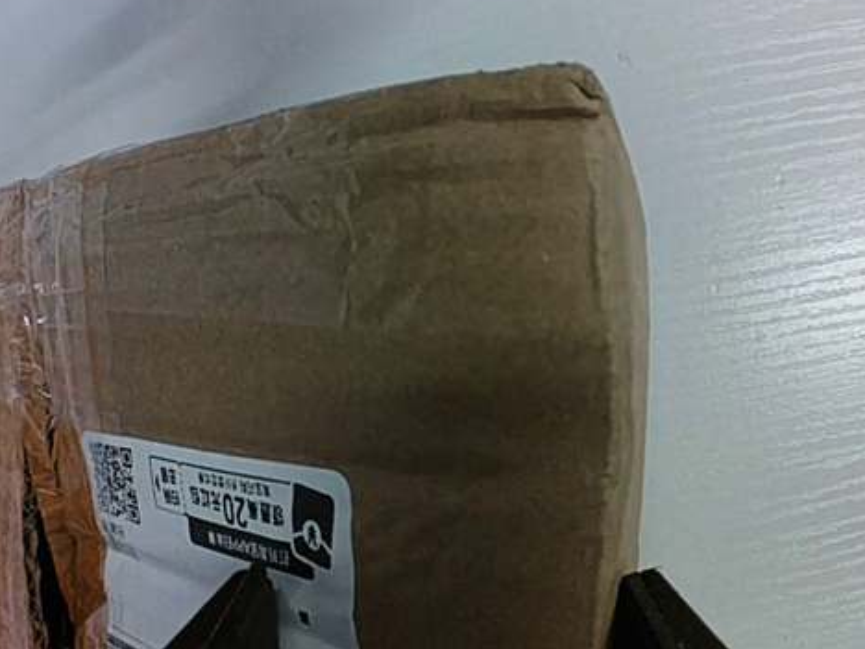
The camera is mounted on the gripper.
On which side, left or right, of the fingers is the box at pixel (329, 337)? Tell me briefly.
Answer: Easy: left.
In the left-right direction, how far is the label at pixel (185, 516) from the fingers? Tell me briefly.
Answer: Approximately 1.9in left.
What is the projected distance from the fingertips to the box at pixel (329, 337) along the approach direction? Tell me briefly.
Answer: 0.6in along the approach axis.
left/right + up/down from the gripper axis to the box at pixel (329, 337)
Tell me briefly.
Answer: It's 0.7in left and 1.7in up in the gripper's frame.
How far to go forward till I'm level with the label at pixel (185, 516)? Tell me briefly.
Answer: The label at pixel (185, 516): 0.5in.
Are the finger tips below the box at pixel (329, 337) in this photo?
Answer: Yes.
